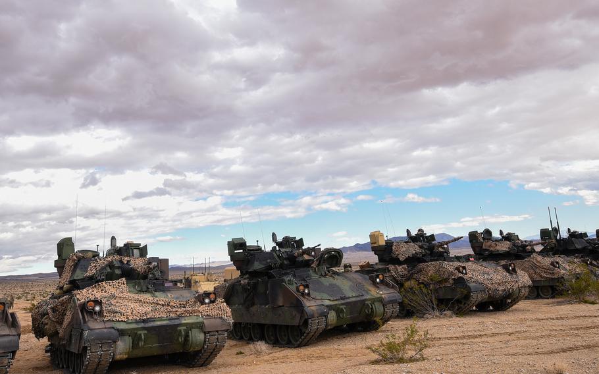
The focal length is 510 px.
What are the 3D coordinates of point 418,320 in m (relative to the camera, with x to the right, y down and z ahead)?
(3.64, 4.08, 15.47)

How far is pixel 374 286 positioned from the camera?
14.2 metres

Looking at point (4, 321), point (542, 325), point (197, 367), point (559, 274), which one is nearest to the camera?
point (4, 321)

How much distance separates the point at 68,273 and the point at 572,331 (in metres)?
11.2

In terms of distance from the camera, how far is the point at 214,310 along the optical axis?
34.3ft

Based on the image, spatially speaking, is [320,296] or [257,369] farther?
[320,296]

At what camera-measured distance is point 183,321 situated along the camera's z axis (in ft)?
32.6

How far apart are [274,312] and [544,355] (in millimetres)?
6520

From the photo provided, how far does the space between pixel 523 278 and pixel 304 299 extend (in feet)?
29.5

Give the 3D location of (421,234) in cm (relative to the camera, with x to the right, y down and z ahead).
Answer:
(467, 183, 1945)

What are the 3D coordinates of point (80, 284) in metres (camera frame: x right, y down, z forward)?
(-4.67, 2.09, 10.84)

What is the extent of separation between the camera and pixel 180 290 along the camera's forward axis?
11141 millimetres

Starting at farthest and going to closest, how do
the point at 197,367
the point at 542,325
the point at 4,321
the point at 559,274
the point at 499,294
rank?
the point at 559,274, the point at 499,294, the point at 542,325, the point at 197,367, the point at 4,321

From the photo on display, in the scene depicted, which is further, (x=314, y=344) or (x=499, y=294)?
(x=499, y=294)

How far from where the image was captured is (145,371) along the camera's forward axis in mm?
10453

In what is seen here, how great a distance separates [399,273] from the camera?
17.4 metres

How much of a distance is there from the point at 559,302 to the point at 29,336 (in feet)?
62.7

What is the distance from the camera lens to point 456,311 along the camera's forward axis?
16.2 metres

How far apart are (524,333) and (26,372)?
1103 cm

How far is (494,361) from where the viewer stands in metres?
8.32

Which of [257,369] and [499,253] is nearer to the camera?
[257,369]

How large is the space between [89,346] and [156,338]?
1255 millimetres

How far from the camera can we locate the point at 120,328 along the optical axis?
30.2 feet
